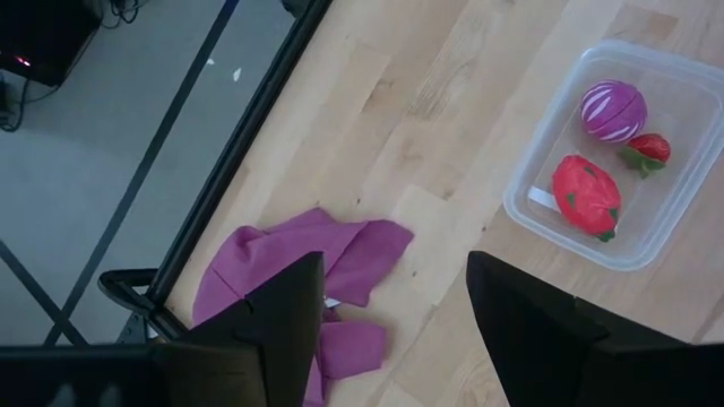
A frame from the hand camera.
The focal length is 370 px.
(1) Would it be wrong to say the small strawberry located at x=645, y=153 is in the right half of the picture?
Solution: No.
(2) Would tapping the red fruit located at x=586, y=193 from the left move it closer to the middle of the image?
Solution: No.
